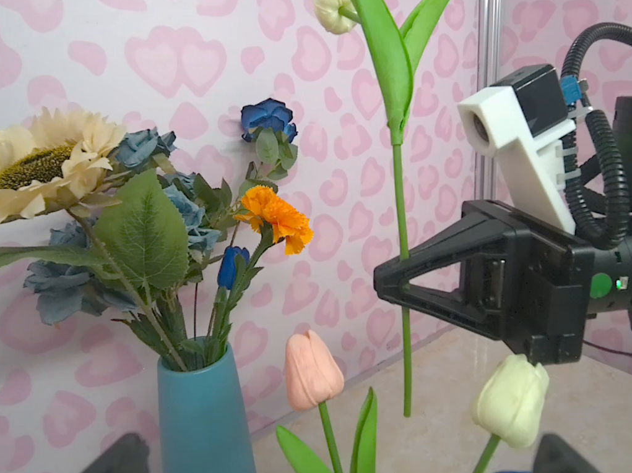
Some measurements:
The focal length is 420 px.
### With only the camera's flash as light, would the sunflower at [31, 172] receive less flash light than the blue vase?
no

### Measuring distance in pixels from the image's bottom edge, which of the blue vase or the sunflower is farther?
the sunflower

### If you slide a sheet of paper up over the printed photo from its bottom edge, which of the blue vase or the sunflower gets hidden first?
the blue vase

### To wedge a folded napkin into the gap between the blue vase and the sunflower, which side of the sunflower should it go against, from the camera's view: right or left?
right

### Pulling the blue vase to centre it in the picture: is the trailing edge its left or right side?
left

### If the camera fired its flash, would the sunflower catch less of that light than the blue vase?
no

